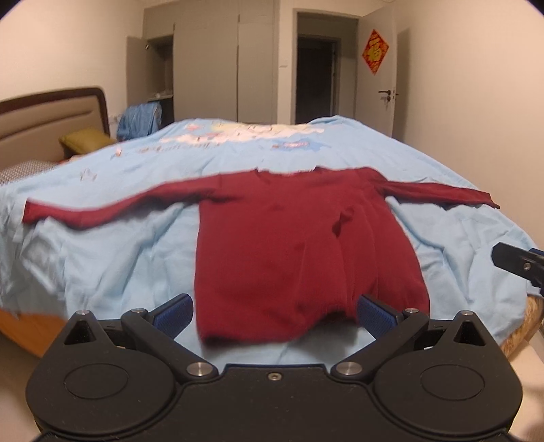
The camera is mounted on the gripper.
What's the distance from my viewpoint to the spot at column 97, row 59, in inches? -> 64.0
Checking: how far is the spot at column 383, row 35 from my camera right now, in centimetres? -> 185.9
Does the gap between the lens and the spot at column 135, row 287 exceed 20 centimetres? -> yes
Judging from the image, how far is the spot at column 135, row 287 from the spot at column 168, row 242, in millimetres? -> 101
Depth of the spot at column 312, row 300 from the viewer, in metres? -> 0.256
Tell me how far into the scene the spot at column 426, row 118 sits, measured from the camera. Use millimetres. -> 2003
